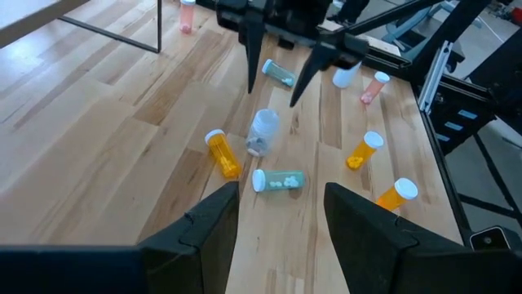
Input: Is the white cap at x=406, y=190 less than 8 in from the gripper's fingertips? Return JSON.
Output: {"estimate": false}
